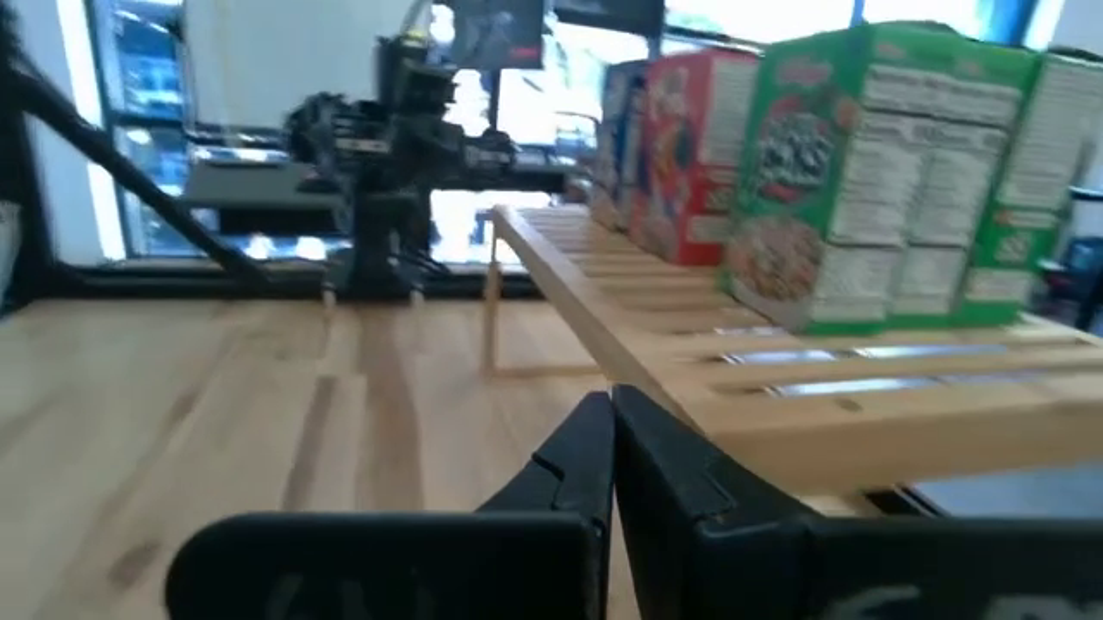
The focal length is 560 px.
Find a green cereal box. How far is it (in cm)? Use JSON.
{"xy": [852, 83], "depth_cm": 20.4}
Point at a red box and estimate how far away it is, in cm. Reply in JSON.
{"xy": [702, 80], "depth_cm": 30.8}
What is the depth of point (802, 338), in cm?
22.9
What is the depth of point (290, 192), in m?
1.02
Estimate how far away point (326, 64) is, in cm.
313.1
